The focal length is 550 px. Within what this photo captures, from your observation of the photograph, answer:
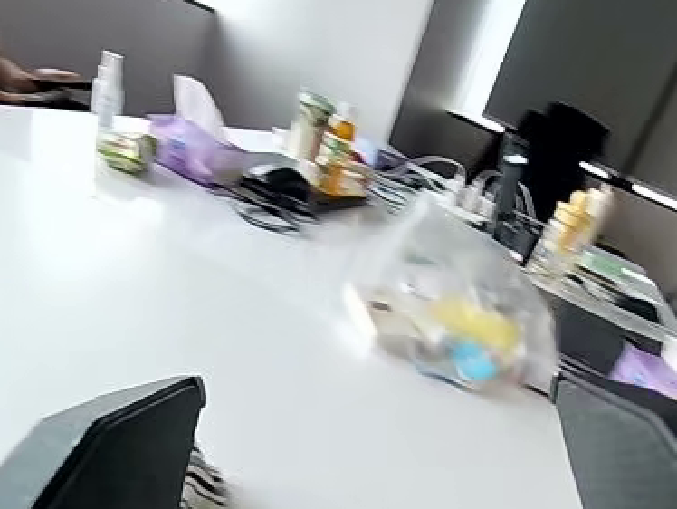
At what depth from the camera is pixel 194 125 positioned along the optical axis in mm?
869

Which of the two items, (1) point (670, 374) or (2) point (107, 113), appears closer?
(1) point (670, 374)

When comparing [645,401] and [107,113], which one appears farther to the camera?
[107,113]

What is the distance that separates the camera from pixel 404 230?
548mm

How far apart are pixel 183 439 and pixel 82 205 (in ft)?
1.933

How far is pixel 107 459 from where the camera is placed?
0.069 m

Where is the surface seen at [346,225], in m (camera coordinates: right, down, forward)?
(0.014, -0.045, 0.926)

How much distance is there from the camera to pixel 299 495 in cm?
32.2

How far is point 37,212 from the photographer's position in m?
0.573

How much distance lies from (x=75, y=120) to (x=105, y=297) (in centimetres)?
54.9

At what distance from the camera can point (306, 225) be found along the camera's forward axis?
854 millimetres

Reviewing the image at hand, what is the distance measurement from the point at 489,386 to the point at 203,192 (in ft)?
1.620

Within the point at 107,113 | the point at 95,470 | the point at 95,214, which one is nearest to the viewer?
the point at 95,470

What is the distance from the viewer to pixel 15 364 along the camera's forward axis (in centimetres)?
35.6

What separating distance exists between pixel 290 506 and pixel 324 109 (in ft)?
3.261

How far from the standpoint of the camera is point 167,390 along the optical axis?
90 millimetres

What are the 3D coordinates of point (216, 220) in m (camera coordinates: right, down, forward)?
(-0.156, -0.041, 0.741)

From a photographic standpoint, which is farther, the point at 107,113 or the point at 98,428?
the point at 107,113

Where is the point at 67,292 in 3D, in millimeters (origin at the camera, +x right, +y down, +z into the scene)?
(-212, 32, 455)

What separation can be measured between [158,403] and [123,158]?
754mm

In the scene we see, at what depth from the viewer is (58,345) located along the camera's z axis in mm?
388

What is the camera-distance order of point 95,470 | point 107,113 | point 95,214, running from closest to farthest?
point 95,470 → point 95,214 → point 107,113

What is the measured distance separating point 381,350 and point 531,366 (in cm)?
17.7
